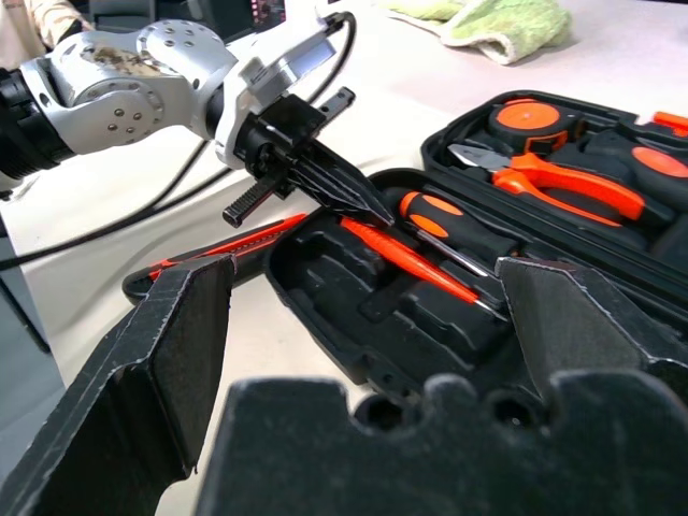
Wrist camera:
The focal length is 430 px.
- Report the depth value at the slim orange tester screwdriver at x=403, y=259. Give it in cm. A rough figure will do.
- 25 cm.
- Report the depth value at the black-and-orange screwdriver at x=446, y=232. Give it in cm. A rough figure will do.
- 26 cm.
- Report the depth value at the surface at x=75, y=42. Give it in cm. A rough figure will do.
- 23 cm.
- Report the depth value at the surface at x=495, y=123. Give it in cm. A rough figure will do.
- 33 cm.
